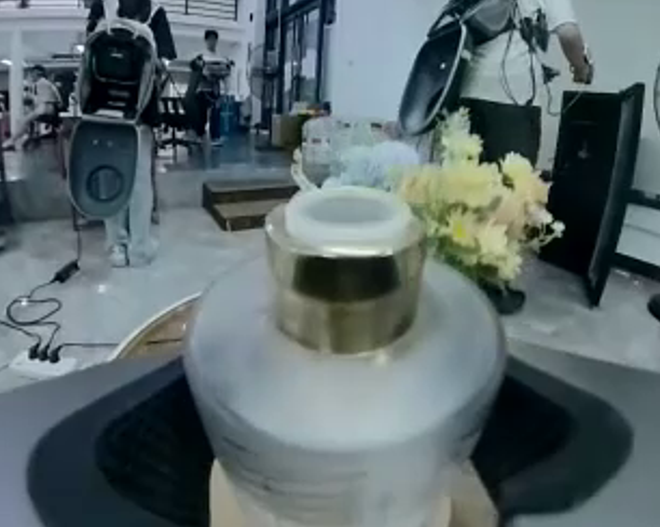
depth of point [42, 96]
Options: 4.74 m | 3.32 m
3.32 m
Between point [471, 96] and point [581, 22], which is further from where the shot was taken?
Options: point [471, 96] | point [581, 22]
point [581, 22]
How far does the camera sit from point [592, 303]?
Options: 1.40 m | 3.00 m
1.40 m
